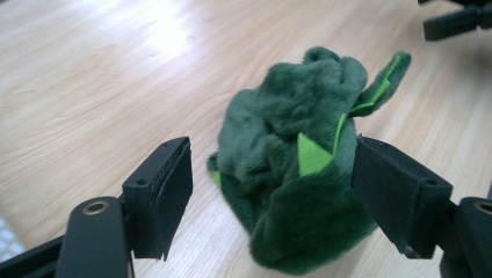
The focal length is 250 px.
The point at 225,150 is 1.3 inches above the tabletop.
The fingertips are 4.1 inches off the tabletop.
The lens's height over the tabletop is 8.0 inches.
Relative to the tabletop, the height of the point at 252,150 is 2.0 inches.
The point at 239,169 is 1.5 inches above the tabletop.
